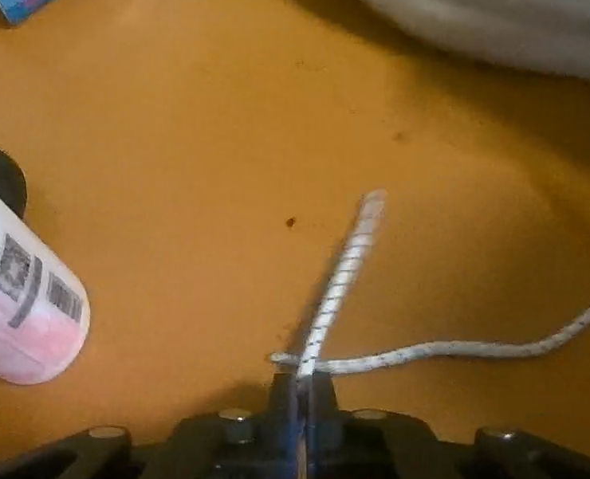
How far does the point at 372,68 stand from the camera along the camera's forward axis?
0.746 feet

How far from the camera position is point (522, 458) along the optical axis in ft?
0.261

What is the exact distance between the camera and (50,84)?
24.4 centimetres

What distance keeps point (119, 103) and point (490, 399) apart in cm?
18.0

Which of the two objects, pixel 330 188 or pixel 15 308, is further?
pixel 330 188

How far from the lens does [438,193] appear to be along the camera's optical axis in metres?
0.200

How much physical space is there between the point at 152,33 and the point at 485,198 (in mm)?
160

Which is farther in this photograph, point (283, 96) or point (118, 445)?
point (283, 96)

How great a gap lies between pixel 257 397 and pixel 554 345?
9.3 cm

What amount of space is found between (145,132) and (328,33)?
86 mm

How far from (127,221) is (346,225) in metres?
0.077

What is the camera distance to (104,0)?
266 mm

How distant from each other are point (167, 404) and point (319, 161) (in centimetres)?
9.8

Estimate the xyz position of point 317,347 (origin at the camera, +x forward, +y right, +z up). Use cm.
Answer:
(17.8, 0.7, -3.2)

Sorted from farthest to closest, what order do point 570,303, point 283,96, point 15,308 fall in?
point 283,96 → point 570,303 → point 15,308

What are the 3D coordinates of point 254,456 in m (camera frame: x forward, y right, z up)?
(0.095, -0.007, -0.036)

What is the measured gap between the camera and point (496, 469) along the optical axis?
79 mm

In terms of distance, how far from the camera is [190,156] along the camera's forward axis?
0.710 ft

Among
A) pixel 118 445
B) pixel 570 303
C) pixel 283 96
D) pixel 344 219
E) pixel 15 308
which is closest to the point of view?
pixel 118 445

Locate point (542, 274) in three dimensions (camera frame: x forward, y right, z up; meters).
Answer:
(0.182, 0.081, -0.011)

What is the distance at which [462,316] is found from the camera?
17.9cm

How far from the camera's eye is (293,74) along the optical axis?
9.05 inches

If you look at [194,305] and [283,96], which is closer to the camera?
[194,305]
